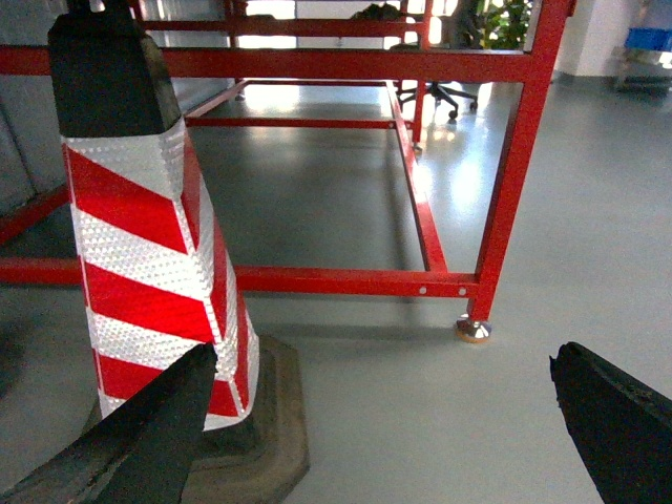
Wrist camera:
Is pixel (181, 482) nearer than 60 mm to the camera or not? Return a boolean. false
For this image, determine the depth of pixel (101, 291). Measure in mm. Leave out the unit. 488
I'm wondering how far pixel (135, 402) is from pixel (597, 475). Measure in mm. Leave out the unit. 92
